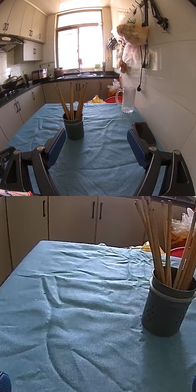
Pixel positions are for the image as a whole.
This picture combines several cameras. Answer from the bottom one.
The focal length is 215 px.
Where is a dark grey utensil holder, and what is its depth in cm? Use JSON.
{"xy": [169, 307], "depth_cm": 32.9}
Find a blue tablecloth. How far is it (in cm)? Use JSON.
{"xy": [69, 358], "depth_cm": 31.4}
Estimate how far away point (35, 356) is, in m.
0.309
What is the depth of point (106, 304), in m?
0.426
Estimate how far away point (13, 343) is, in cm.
32.2
